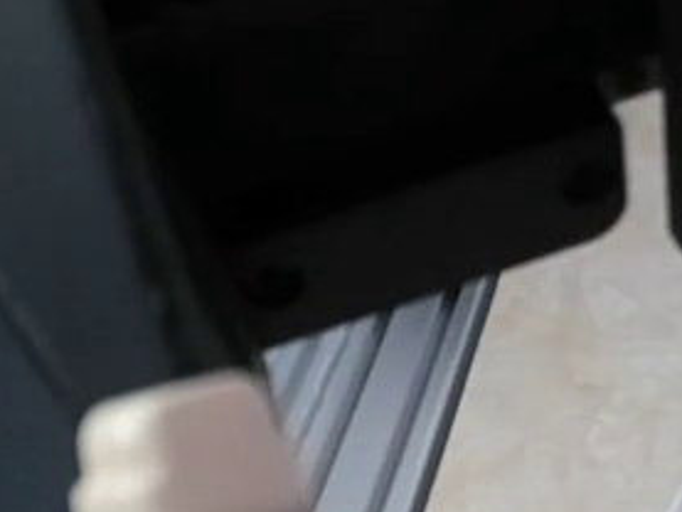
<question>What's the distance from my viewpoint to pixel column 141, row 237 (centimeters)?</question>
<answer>~9.1 centimeters</answer>
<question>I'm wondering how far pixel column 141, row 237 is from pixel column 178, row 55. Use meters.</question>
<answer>~0.039 meters</answer>
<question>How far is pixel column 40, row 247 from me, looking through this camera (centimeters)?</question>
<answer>~9.2 centimeters</answer>
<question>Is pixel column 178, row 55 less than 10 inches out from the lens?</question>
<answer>yes</answer>
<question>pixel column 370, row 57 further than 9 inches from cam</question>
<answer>no</answer>
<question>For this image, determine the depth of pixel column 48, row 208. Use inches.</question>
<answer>~3.7 inches</answer>
